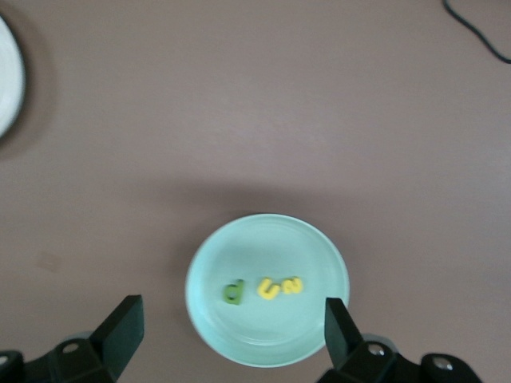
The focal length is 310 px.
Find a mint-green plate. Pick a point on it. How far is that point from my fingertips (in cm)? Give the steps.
Where the fingertips would meet: at (237, 305), depth: about 16.4 cm
Mint-green plate: at (259, 331), depth: about 40.7 cm
Forward = object depth - fingertip depth = 40.7 - 16.4 = 24.3 cm
Right of the fingertips: about 1.4 cm
Down from the fingertips: about 12.4 cm
Straight-line distance = sqrt(forward^2 + right^2 + down^2) = sqrt(24.3^2 + 1.4^2 + 12.4^2) = 27.3 cm
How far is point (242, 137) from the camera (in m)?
0.386
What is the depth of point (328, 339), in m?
0.139
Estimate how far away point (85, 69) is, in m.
0.376
